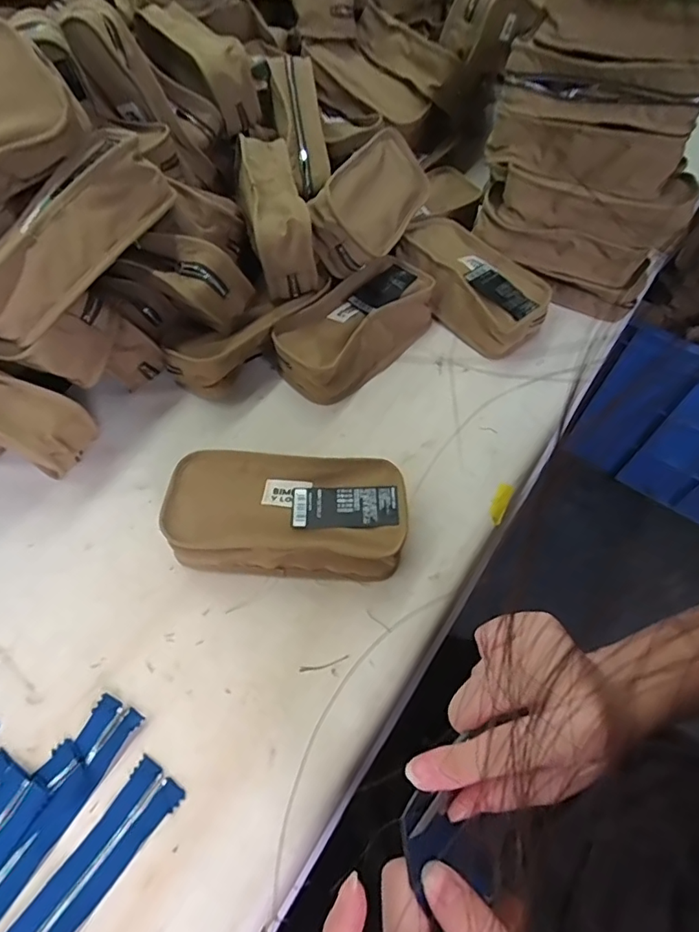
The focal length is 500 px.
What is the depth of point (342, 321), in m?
0.51
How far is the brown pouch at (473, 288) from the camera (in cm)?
57.1
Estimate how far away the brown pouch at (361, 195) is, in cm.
55.6
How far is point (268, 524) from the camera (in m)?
0.39
